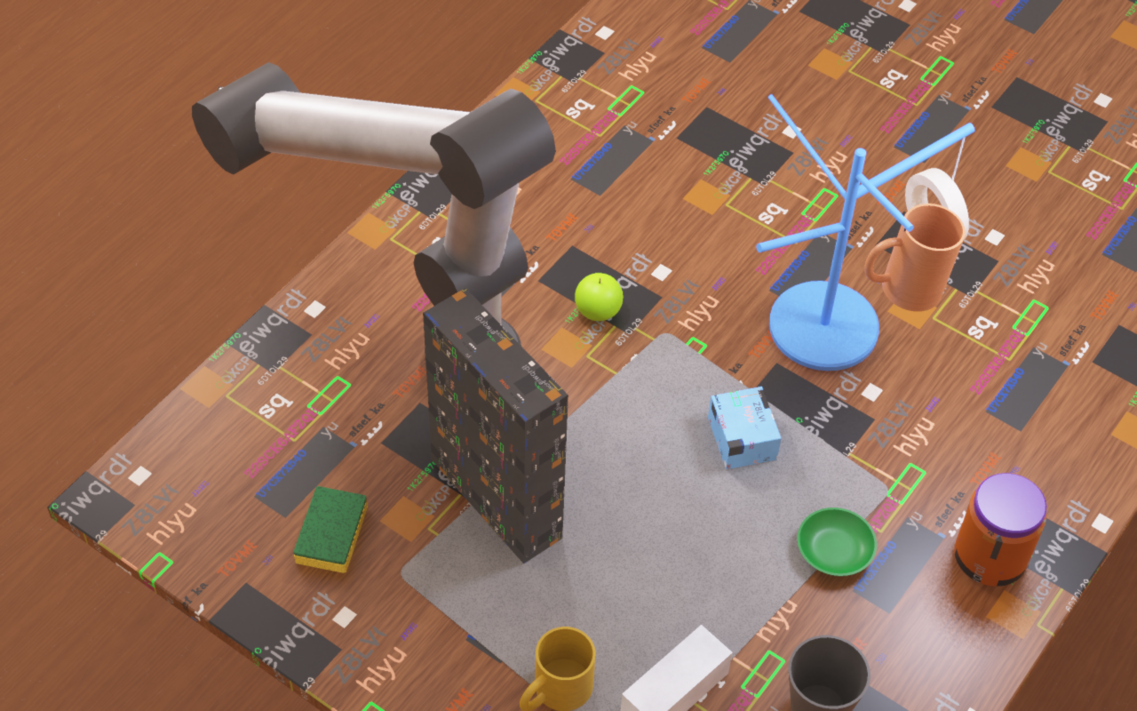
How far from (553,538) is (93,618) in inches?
39.04

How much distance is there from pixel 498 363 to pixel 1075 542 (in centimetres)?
76.5

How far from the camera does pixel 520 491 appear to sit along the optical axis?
2189mm

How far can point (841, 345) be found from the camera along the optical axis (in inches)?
98.47

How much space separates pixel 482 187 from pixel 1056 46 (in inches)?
46.46

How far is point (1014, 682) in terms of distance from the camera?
222.8 cm

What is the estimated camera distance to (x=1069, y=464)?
2.414 metres

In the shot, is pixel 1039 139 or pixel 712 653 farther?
pixel 1039 139

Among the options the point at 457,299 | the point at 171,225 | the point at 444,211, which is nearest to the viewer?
the point at 457,299

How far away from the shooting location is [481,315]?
2153mm

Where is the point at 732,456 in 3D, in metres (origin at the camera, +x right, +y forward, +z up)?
(0.202, 2.373, -0.125)

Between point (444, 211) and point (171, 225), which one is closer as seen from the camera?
point (444, 211)

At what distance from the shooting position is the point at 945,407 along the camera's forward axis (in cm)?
246.2

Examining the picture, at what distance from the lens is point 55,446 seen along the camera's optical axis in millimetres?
3161

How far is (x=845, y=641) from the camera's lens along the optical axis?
2.150m

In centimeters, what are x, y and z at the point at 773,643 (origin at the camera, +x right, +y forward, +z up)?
(24.0, 225.2, -33.7)

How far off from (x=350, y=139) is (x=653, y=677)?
694 millimetres
